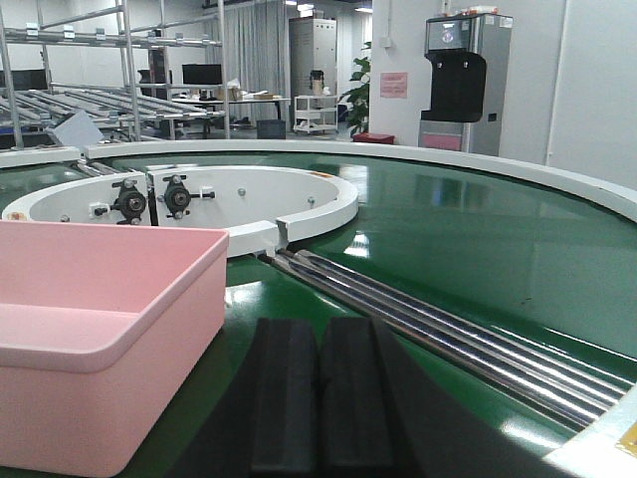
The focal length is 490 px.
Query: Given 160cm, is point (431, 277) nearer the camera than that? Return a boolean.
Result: true
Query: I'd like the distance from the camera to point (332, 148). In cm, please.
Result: About 161cm.
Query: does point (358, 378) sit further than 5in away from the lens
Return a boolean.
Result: false
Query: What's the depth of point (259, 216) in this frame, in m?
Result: Roughly 1.19m from the viewpoint.
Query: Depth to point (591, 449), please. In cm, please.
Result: About 30cm from the camera.
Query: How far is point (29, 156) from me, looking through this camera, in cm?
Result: Roughly 138cm from the viewpoint.
